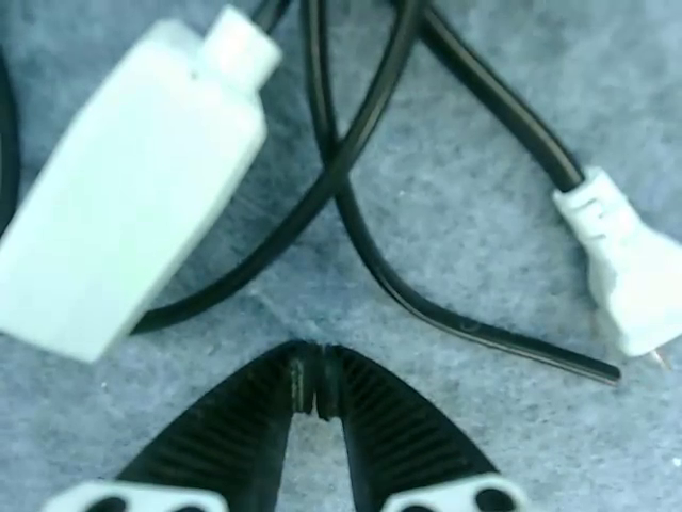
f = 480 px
The z-distance from the camera to the spot at pixel column 588, row 287 is 4.9 in.
The spot at pixel column 482, row 360 and the spot at pixel column 588, row 287 sit about 1.3 in from each other.
The spot at pixel column 558, row 411 appears at a camera distance of 5.6 in.
Along the camera's viewing axis, the spot at pixel column 640, row 441 is 5.7 in out.
The distance between the lens and the spot at pixel column 20, row 273 is 3.8 in.
